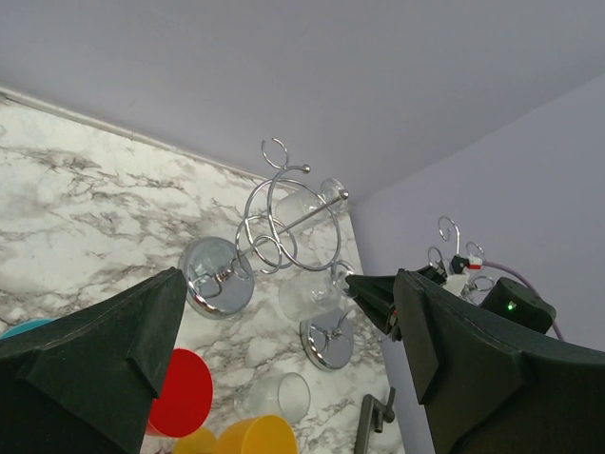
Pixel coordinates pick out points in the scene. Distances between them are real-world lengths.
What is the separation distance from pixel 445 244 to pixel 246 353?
54.5cm

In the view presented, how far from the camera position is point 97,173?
1.915 feet

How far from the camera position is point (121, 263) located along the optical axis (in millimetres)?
556

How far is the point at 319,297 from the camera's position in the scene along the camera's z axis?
21.29 inches

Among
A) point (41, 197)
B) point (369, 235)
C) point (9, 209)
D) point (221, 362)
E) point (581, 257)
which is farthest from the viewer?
point (369, 235)

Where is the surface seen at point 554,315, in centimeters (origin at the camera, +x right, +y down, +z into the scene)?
(27.5, 9.7, 40.0)

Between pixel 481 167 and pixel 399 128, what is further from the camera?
pixel 481 167

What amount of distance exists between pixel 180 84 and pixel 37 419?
1.969 ft

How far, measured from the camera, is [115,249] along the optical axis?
1.826 ft

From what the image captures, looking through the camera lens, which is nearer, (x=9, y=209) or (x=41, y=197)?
(x=9, y=209)

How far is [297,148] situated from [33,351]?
0.762 metres

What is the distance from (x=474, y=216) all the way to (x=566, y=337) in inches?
12.11

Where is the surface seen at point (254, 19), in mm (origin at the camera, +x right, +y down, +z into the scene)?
(-66, -283, 510)

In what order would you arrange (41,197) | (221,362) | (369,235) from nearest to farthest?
(41,197) < (221,362) < (369,235)

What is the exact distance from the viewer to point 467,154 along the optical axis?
903 millimetres

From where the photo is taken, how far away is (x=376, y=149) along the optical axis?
86.6 cm

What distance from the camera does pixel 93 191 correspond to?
0.568m

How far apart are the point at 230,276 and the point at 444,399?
0.588 metres

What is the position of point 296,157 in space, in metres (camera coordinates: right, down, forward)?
(-0.014, -0.155, 0.837)

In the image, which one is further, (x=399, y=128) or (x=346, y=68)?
(x=399, y=128)

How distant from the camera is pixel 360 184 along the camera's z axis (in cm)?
100.2

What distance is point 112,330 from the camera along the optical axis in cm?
9.6

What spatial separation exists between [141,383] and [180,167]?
641 mm
